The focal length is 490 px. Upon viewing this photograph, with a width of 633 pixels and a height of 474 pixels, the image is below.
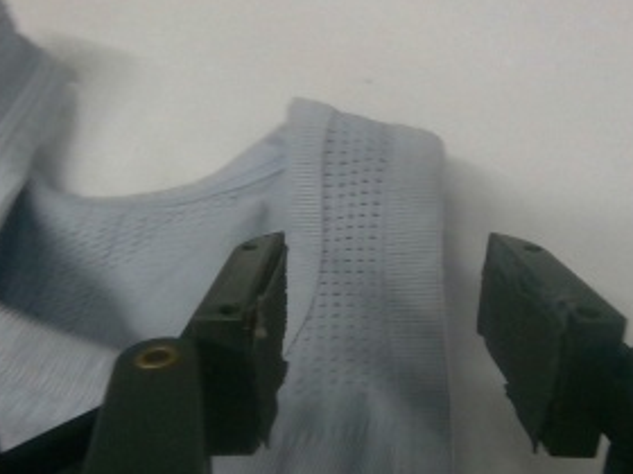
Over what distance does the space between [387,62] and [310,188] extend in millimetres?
82

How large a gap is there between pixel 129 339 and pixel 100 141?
0.287ft

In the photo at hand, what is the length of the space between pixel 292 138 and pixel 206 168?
54 millimetres

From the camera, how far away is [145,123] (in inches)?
7.82

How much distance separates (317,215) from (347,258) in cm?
1.5

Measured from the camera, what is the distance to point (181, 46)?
0.215m

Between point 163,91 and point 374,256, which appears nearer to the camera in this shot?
point 374,256

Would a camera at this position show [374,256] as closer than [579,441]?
No

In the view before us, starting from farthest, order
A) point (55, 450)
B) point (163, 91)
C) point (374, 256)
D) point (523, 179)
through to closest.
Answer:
point (163, 91) → point (523, 179) → point (374, 256) → point (55, 450)

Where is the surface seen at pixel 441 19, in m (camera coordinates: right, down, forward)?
(0.049, -0.086, 0.192)

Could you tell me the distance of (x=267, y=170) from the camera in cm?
16.7

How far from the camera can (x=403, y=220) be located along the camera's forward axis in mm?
123

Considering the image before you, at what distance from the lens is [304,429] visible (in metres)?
0.114

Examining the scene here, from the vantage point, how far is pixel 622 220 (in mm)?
141

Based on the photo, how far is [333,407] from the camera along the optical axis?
114 millimetres

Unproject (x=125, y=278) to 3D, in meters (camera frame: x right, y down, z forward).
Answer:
(-0.063, 0.014, 0.166)

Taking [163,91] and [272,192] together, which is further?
[163,91]

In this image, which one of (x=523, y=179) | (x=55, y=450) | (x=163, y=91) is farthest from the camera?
(x=163, y=91)

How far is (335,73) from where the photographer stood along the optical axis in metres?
0.190

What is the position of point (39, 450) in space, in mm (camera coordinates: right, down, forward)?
(-35, 27, 63)

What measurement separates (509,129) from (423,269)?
7.4 centimetres

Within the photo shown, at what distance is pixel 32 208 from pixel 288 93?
0.337 feet

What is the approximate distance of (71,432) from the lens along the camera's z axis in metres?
0.065
